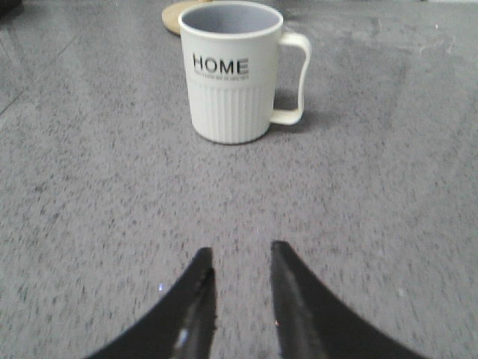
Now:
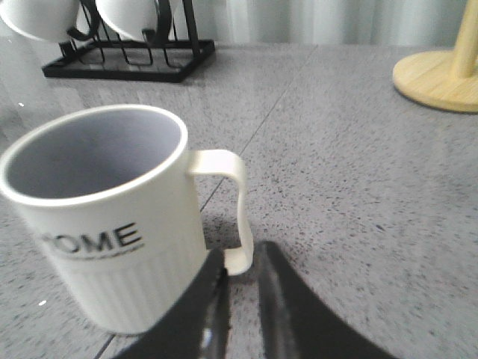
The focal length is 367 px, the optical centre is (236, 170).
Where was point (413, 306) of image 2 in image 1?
[138, 136]
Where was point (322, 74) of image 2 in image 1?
[114, 19]
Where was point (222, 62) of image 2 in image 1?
[28, 12]
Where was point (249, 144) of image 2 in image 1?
[46, 68]
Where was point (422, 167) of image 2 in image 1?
[167, 73]
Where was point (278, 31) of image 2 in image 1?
out of view
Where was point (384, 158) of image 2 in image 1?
[145, 70]
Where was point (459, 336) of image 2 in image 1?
[159, 144]
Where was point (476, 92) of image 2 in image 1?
hidden
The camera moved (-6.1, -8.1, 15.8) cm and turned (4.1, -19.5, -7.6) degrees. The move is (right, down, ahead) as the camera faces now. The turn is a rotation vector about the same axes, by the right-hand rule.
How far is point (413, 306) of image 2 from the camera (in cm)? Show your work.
Same point in image 1: (138, 136)
Lens distortion: small
Without the rotation = (138, 136) rotated by (-4.1, 19.5, 7.6) degrees = (268, 159)
Shift in y = 159 - 306 = -147 px
Pixels from centre = 159 - 170 = -11 px
Depth = (focal length * move down - pixels from centre * move ahead) / shift = (367 * (-8.1) - (-11) * 15.8) / (-147) = (-2972.7 - (-173.8)) / (-147) = -2798.9 / (-147) = 19.0 cm
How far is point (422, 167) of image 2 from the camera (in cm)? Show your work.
Same point in image 1: (167, 73)
Lens distortion: small
Without the rotation = (167, 73) rotated by (-4.1, 19.5, 7.6) degrees = (304, 101)
Shift in x = 304 - 422 = -118 px
Pixels from centre = 304 - 236 = 68 px
Depth = (focal length * move right - pixels from centre * move ahead) / shift = (367 * (-6.1) - 68 * 15.8) / (-118) = (-2238.7 - 1074.4) / (-118) = -3313.1 / (-118) = 28.1 cm
